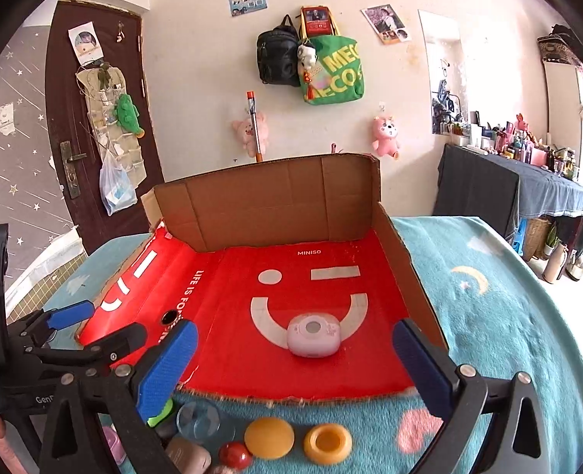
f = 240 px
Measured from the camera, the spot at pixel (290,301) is 27.4 centimetres away.
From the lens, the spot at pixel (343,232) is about 36.1 centimetres away.
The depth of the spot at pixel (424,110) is 111.2 centimetres.
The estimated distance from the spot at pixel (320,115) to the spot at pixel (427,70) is 75.3 centimetres.
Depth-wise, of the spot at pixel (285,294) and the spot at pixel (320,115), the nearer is the spot at pixel (285,294).
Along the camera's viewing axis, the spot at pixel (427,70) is 97.3 centimetres out.
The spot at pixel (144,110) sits 113.0 centimetres from the camera.
